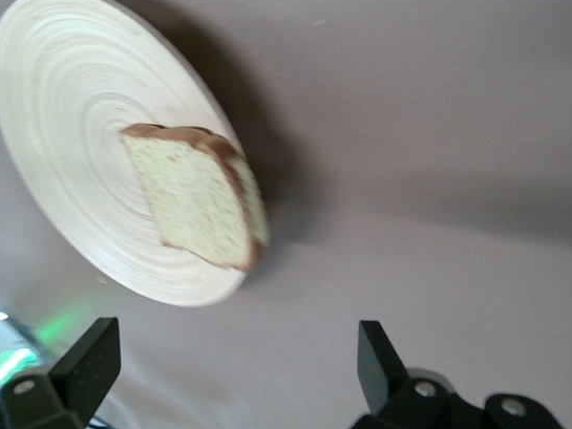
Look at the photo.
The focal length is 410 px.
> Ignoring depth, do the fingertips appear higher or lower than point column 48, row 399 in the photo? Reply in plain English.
The fingertips are higher in the photo.
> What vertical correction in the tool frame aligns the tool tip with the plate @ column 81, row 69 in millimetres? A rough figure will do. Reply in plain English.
That's 129mm up, gripper frame.
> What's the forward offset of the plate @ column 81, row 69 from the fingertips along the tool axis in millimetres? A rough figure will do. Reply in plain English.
It's 175mm.
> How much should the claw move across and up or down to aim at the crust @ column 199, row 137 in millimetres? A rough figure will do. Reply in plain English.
You'd go 31mm left and 76mm up.
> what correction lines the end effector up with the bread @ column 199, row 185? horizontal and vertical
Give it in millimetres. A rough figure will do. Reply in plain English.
Shift it 33mm left and 45mm up.
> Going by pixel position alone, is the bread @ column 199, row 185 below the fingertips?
No.
